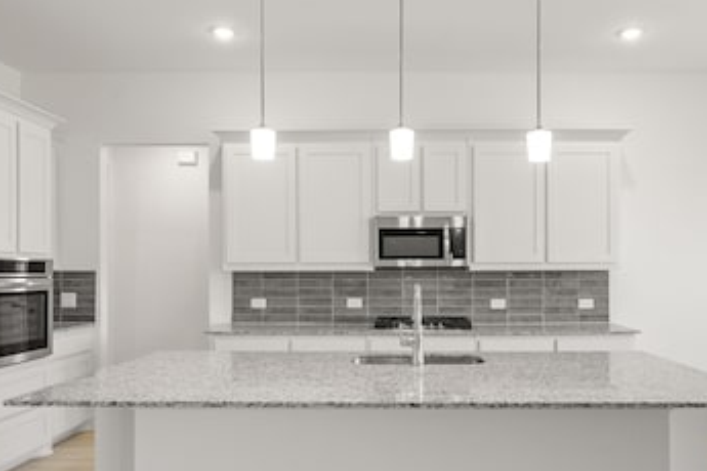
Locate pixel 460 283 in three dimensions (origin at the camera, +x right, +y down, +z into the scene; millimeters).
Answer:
(845, 382, 5480)

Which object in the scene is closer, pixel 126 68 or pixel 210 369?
pixel 210 369

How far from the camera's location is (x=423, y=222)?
516 centimetres

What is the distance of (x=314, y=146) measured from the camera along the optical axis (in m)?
5.27

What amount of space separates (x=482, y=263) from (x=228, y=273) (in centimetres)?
199

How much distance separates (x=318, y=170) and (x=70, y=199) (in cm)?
208

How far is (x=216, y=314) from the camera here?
18.2ft

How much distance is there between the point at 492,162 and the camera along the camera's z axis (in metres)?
5.17

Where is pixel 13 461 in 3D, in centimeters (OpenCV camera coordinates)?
(-216, 145, 456)

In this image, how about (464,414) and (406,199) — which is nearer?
(464,414)

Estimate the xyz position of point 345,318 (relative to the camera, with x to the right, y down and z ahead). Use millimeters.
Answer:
(-57, 661, 5550)

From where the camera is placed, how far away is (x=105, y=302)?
583 cm

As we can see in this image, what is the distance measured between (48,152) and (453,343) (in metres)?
3.15

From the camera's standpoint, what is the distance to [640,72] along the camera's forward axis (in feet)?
18.2

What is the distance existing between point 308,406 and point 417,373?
70cm

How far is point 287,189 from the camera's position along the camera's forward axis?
5.26 m

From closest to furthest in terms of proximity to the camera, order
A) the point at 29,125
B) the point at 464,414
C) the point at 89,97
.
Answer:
the point at 464,414
the point at 29,125
the point at 89,97

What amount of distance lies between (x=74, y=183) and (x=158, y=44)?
1458 mm

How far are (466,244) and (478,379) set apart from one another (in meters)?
2.70

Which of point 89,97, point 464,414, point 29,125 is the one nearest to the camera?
point 464,414

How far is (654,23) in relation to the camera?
14.7 ft

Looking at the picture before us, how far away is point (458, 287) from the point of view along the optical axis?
18.0ft

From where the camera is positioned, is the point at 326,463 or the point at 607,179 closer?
the point at 326,463
